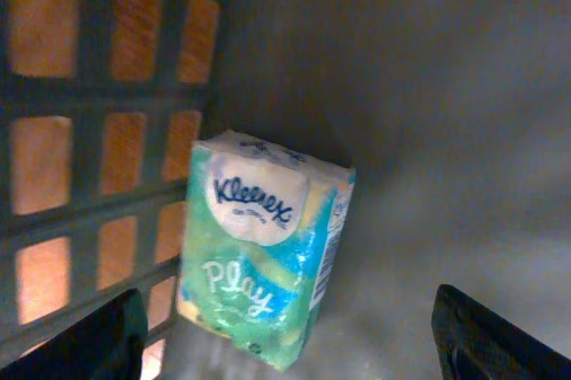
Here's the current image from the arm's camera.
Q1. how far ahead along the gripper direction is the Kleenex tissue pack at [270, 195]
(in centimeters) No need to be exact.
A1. Around 3 centimeters to go.

